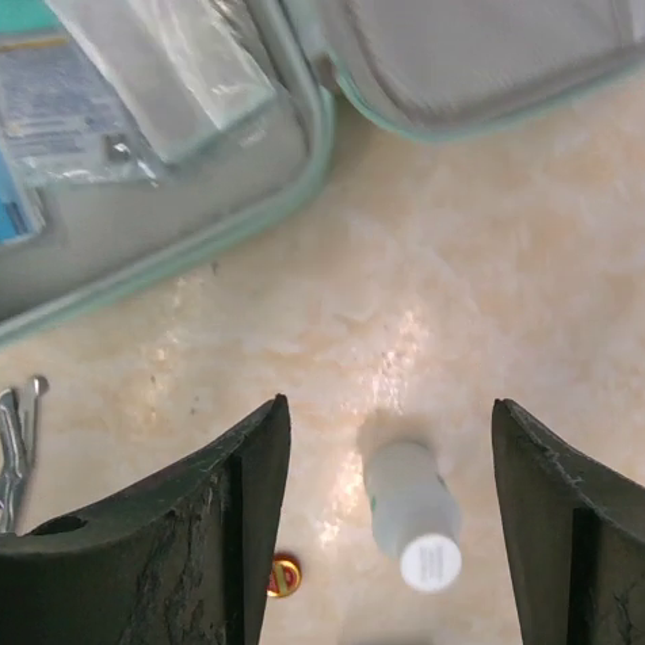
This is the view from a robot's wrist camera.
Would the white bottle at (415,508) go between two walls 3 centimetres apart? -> No
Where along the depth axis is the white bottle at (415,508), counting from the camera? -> The camera is 27.9 centimetres from the white bottle at (415,508).
